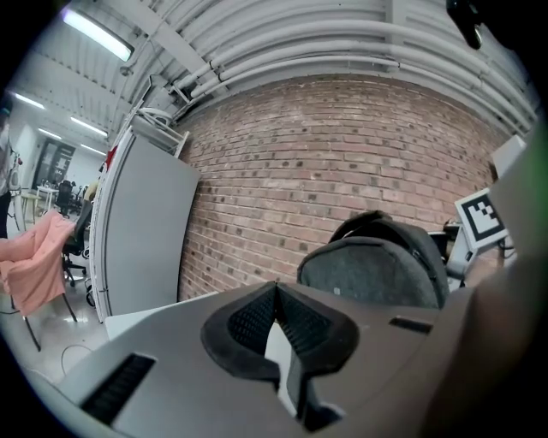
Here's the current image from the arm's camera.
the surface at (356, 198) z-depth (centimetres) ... 52.0
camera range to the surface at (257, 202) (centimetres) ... 70.6
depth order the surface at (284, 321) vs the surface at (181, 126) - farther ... surface at (181, 126)
